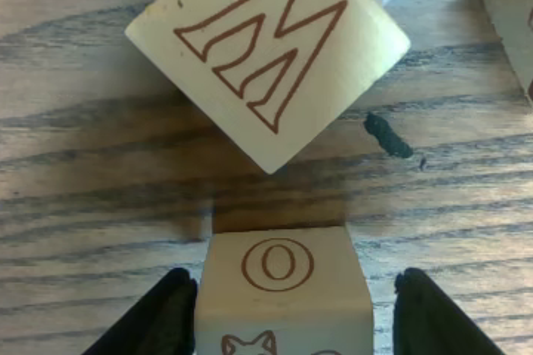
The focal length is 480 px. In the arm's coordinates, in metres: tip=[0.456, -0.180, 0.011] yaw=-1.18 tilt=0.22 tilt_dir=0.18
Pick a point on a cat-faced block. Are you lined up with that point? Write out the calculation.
Cat-faced block: at (282, 306)
Going straight down, the gripper lands at: (284, 295)
Gap right in the picture ≈ 0.000 m
Gap up in the picture ≈ 0.007 m (as if seen from straight overhead; perspective puts the point's pixel below the landing spot)
Picture right, in the arm's axes = (cos(yaw), sin(yaw)) = (cos(-1.18), sin(-1.18)) = (0.381, -0.925)
Picture up, in the arm's axes = (-sin(yaw), cos(yaw)) = (0.925, 0.381)
Move = gap right * picture right + gap up * picture up = 0.000 * (0.381, -0.925) + 0.007 * (0.925, 0.381) = (0.006, 0.003) m
Target = tip + move = (0.456, -0.180) + (0.006, 0.003) = (0.462, -0.177) m
Distance to move = sqrt(0.006^2 + 0.003^2) = 0.007 m
Lined up (within 0.02 m)? 0.007 < 0.02, so yes
